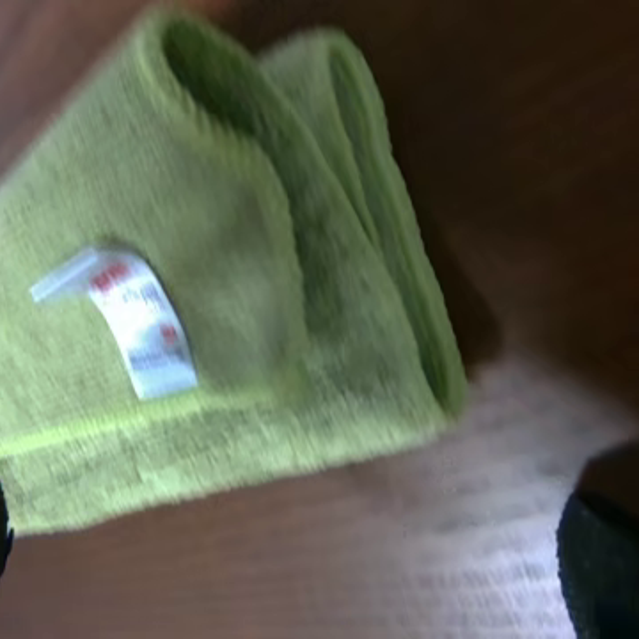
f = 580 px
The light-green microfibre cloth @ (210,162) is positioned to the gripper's left.
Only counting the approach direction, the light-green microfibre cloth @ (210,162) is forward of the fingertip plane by 2.0 centimetres.
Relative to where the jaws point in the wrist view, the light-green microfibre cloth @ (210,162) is 5.6 centimetres up.
